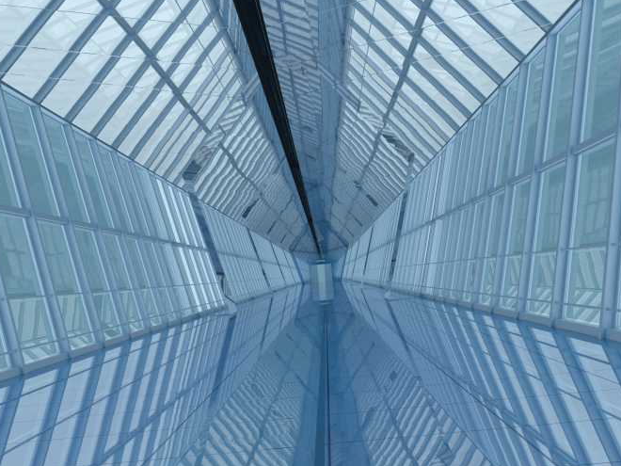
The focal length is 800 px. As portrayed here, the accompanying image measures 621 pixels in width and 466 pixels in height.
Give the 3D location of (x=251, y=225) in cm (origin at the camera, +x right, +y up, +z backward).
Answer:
(-386, 60, -5420)

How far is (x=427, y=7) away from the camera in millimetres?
9662

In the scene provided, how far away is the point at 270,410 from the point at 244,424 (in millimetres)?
480

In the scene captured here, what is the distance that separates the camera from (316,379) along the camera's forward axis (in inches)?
308

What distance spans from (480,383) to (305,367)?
8.65 feet

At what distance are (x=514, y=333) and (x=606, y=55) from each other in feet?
78.9

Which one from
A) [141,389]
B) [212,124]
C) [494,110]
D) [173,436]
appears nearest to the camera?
[173,436]

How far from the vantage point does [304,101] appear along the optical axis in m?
13.2

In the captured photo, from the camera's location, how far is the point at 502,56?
14.1 meters

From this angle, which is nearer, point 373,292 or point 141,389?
point 141,389

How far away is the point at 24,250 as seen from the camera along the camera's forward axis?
95.9ft

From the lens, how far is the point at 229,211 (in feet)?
138

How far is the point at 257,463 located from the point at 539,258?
21479mm

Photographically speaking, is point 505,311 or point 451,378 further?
point 505,311

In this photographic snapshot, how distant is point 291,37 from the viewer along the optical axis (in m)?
9.32

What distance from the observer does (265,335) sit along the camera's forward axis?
1445 cm

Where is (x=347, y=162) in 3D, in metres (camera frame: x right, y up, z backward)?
(1.05, 1.97, -22.91)

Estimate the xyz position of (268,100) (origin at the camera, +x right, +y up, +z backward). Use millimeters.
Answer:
(-698, 2151, -13182)

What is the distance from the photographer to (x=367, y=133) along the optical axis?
18.6 m

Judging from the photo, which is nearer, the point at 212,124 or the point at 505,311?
the point at 505,311

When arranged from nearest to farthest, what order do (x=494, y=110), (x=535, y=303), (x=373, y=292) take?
(x=535, y=303), (x=494, y=110), (x=373, y=292)

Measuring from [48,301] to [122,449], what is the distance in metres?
8.45

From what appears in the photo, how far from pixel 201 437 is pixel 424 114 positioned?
13754 millimetres
